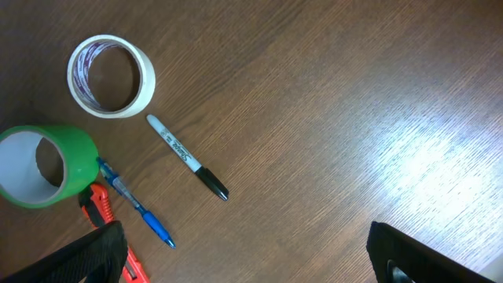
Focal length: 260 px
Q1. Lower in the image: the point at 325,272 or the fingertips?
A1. the point at 325,272

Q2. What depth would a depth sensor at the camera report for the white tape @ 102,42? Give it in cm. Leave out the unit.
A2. 28.3

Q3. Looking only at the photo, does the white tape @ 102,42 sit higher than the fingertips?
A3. yes

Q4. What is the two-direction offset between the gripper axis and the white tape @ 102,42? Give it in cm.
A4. left by 16.6, up by 5.3

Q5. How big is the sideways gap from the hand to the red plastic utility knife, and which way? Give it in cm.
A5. left by 19.3

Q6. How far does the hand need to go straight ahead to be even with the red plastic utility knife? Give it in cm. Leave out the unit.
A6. 18.1

